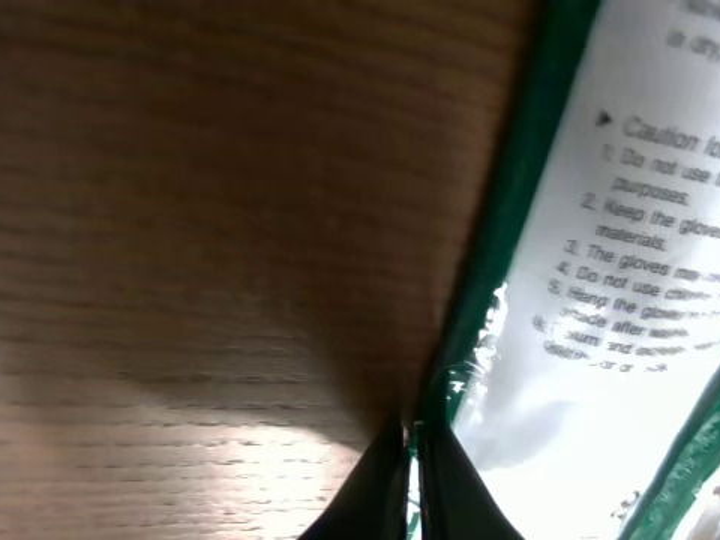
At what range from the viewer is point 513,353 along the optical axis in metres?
0.077

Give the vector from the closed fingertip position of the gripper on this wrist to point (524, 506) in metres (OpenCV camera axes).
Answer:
(0.025, 0.015, 0.002)

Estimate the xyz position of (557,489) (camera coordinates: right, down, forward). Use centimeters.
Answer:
(4.0, 4.4, 9.4)

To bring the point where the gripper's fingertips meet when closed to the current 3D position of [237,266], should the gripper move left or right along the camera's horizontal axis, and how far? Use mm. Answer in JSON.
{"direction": "left", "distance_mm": 26}

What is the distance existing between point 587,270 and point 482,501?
0.115ft

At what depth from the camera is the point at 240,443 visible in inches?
3.45

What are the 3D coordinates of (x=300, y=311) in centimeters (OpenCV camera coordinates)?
(-0.9, 0.6, 7.7)

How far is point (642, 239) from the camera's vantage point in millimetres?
65

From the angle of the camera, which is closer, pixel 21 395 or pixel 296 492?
pixel 21 395

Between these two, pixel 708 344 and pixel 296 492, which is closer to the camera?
pixel 708 344

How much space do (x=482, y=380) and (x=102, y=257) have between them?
60 mm

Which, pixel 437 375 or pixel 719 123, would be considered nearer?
pixel 719 123

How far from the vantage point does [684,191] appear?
0.062m

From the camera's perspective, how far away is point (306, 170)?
6.7 cm

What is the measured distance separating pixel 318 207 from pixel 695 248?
0.178 ft

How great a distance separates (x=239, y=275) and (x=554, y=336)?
4.9 cm

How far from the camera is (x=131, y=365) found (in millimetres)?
76

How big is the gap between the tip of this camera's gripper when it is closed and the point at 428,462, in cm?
2.2

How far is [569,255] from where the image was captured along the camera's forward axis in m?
0.068

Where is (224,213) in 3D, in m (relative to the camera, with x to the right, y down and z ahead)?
(-0.018, -0.007, 0.067)

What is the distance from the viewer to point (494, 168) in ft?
0.235

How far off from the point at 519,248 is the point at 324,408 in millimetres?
44

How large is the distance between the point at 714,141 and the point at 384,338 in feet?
0.183

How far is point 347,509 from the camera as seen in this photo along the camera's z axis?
61 mm
